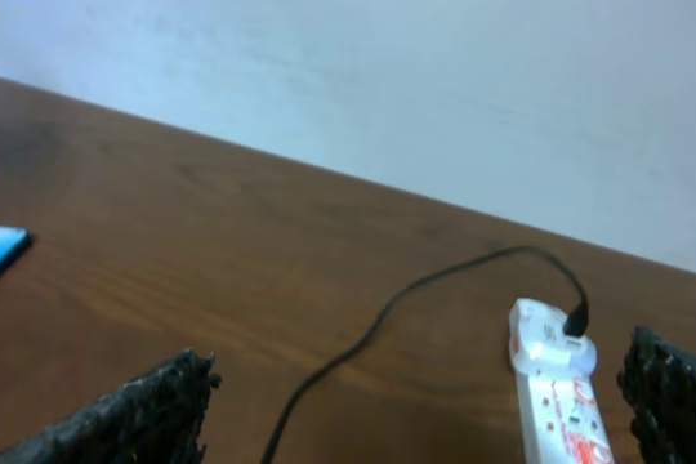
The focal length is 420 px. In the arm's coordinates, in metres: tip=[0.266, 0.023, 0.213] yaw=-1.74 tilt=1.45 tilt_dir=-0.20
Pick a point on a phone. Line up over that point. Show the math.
Phone: at (12, 239)
Spot straight below the gripper: below the picture
Gap right in the picture ~ -0.311 m
Gap up in the picture ~ 0.244 m
Picture right, in the arm's axes = (cos(yaw), sin(yaw)) = (cos(-1.74), sin(-1.74)) = (-0.168, -0.986)
Picture up, in the arm's axes = (-sin(yaw), cos(yaw)) = (0.986, -0.168)
Move = gap right * picture right + gap up * picture up = -0.311 * (-0.168, -0.986) + 0.244 * (0.986, -0.168) = (0.293, 0.266) m
New position = tip + move = (0.266, 0.023) + (0.293, 0.266) = (0.559, 0.289) m
Length of the move = sqrt(0.293**2 + 0.266**2) = 0.396 m
Lined up before moving (within 0.02 m)? 0.396 >= 0.02, so no
